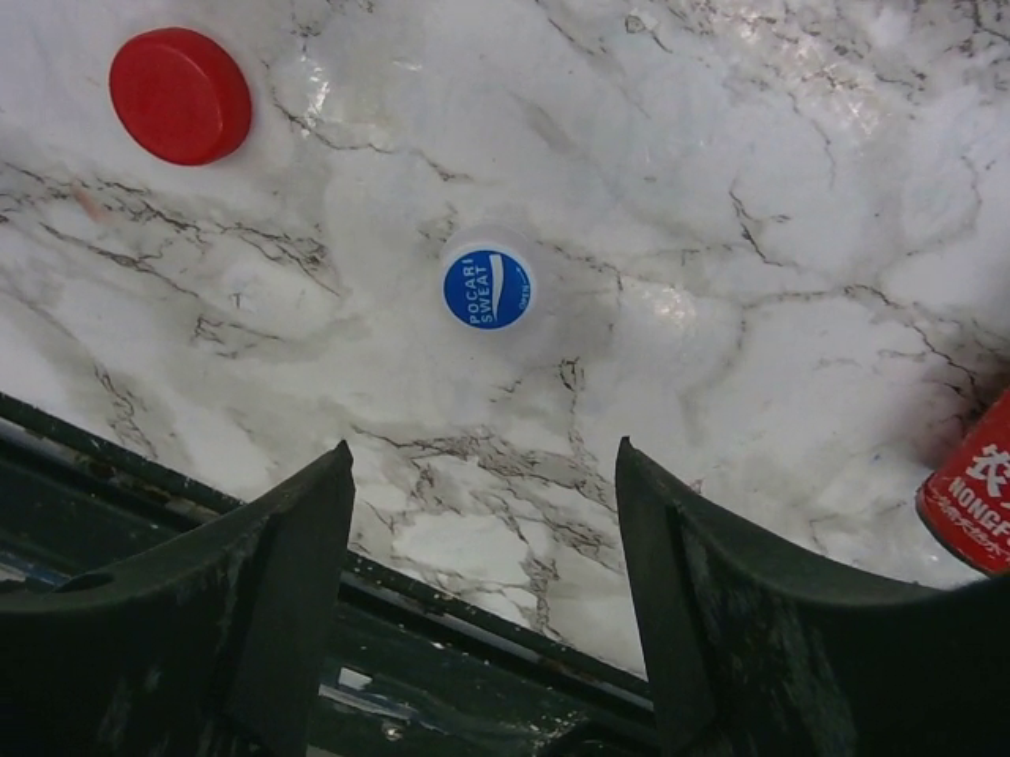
Horizontally in the camera view, the space between the red label seen at (966,497) and the plain red cap seen at (180,90) lies on which side of the red label seen at (966,497), left or right? Answer: left
If this photo were flipped left-to-right, would the red label seen at (966,497) appear to the left or right of the blue label seen at (490,287)? Answer: left
Asked which side of the blue label seen at (490,287) the plain red cap seen at (180,90) is on, which answer would be the truth, right or left? Answer: left
